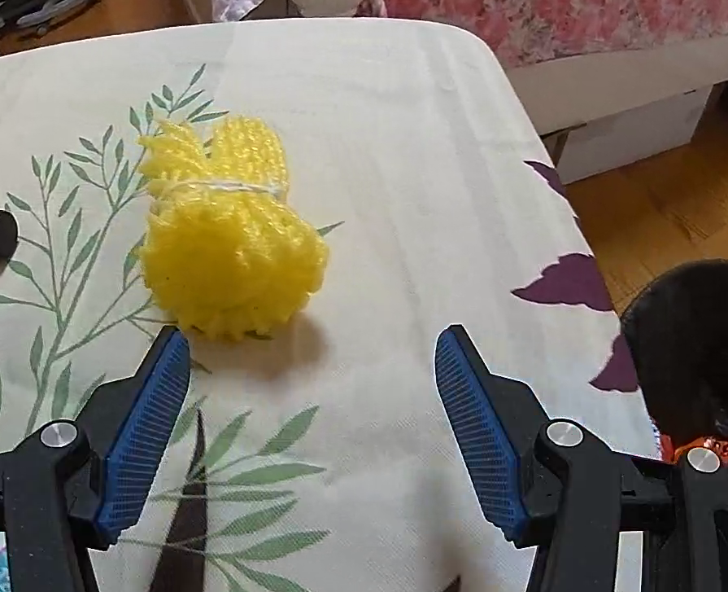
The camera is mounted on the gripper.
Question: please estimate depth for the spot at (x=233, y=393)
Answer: Its depth is about 15.1 cm.

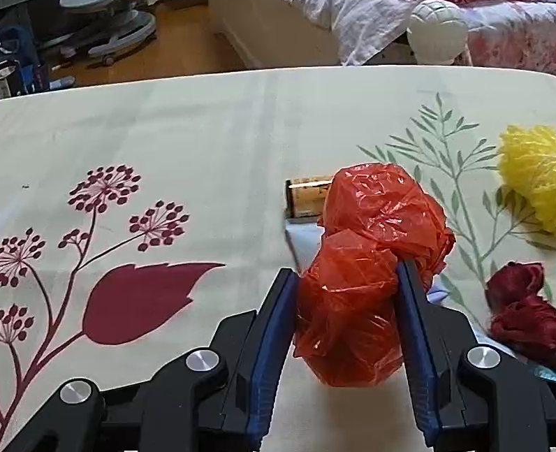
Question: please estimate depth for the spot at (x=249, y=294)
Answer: Its depth is about 22.5 cm.

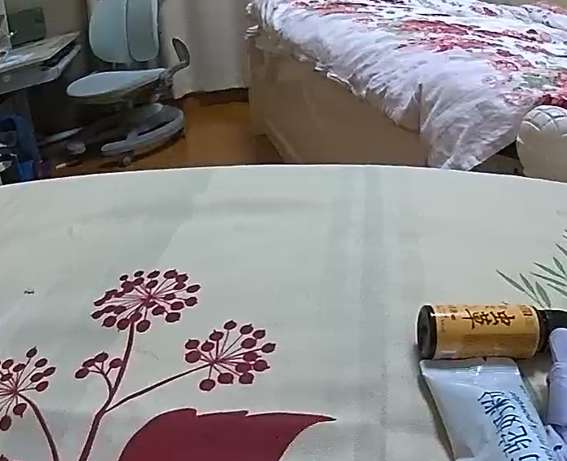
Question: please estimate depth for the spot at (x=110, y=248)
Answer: Its depth is about 30.2 cm.

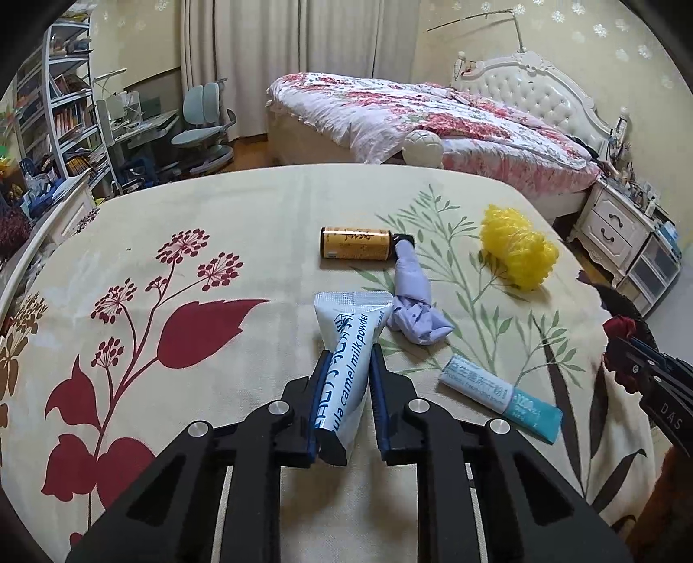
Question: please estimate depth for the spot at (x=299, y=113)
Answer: Its depth is about 94.5 cm.

